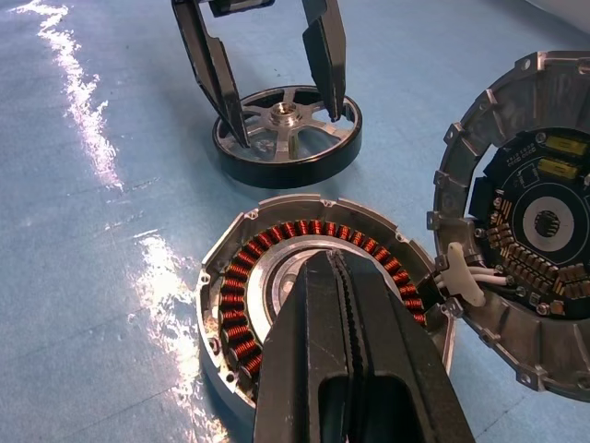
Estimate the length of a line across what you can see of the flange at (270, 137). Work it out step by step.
True size ≈ 8.5 cm
Edges: (213, 137), (360, 137)
Size in pixels = 360 - 213 = 147 px
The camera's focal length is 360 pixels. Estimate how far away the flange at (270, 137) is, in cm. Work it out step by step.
Distance from the camera = focal length * true size / size in pixels = 360 * 8.5 / 147 = 20.8 cm
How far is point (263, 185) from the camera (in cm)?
19.8
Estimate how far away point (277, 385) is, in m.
0.06
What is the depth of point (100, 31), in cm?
31.2
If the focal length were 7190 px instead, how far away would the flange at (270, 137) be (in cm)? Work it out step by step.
Distance from the camera = focal length * true size / size in pixels = 7190 * 8.5 / 147 = 415.7 cm
